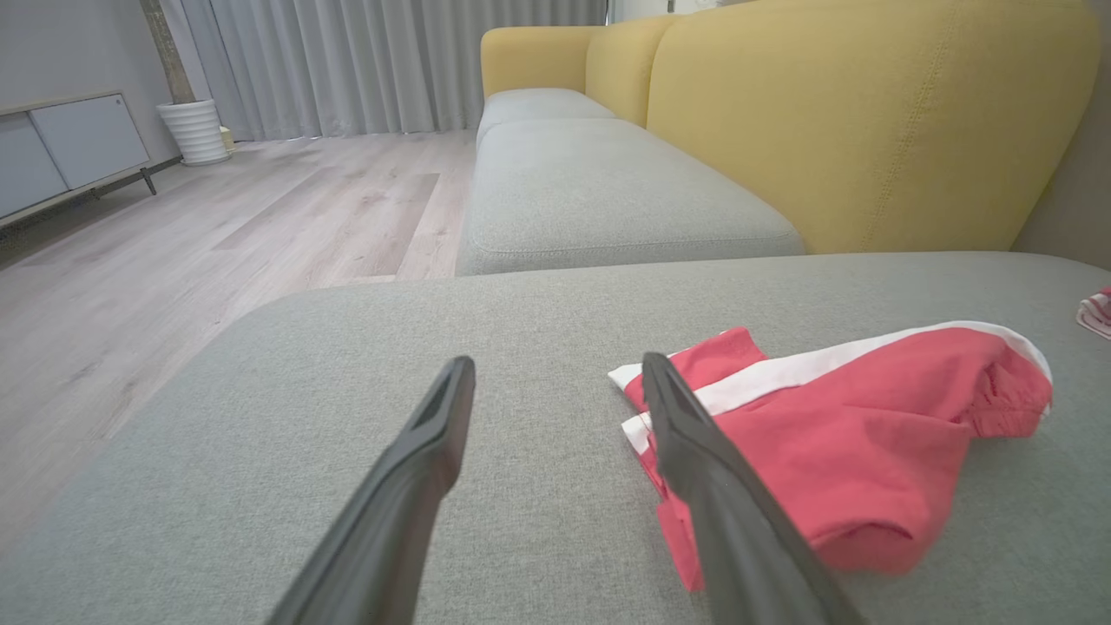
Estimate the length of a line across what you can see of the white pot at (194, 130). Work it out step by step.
Real size ≈ 30.0 cm
Edge pixels: (175, 141), (218, 119)
Size in the image = √((218 − 175)² + (141 − 119)²) = 48 px
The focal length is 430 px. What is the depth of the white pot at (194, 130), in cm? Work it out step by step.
Depth = focal length × real size ÷ size in the image = 430 × 30.0 ÷ 48 = 268.8 cm
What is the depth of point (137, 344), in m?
1.029
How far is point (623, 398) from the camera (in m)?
0.290
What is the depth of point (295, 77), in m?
3.163
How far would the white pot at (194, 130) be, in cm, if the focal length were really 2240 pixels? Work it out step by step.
Depth = focal length × real size ÷ size in the image = 2240 × 30.0 ÷ 48 = 1400.0 cm
